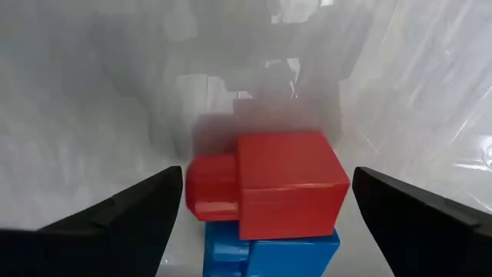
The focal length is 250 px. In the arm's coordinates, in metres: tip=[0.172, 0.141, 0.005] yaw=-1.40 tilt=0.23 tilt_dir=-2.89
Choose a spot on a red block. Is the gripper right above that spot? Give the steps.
Red block: pixel (288, 185)
Spot straight below the gripper: (268, 181)
Gap right in the image ≈ 0.005 m
Gap up in the image ≈ 0.012 m
Image right, in the arm's axes = (cos(yaw), sin(yaw)) = (cos(-1.40), sin(-1.40)) = (0.170, -0.985)
Image up, in the arm's axes = (-sin(yaw), cos(yaw)) = (0.985, 0.170)
Move = gap right × image right + gap up × image up = 0.005 × (0.170, -0.985) + 0.012 × (0.985, 0.170) = (0.013, -0.003) m
Goal = tip + move = (0.172, 0.141) + (0.013, -0.003) = (0.185, 0.138) m
Distance to move = √(0.013² + (-0.003)²) = 0.013 m
Lined up (within 0.02 m)? 0.013 < 0.02, so yes
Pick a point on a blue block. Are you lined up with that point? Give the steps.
Blue block: pixel (273, 250)
Spot straight below the gripper: (268, 181)
Gap right in the image ≈ 0.002 m
Gap up in the image ≈ -0.028 m
Image right, in the arm's axes = (cos(yaw), sin(yaw)) = (cos(-1.40), sin(-1.40)) = (0.170, -0.985)
Image up, in the arm's axes = (-sin(yaw), cos(yaw)) = (0.985, 0.170)
Move = gap right × image right + gap up × image up = 0.002 × (0.170, -0.985) + (-0.028) × (0.985, 0.170) = (-0.027, -0.007) m
Goal = tip + move = (0.172, 0.141) + (-0.027, -0.007) = (0.145, 0.134) m
Distance to move = √((-0.027)² + (-0.007)²) = 0.028 m
Lined up (within 0.02 m)? 0.028 ≥ 0.02, so no
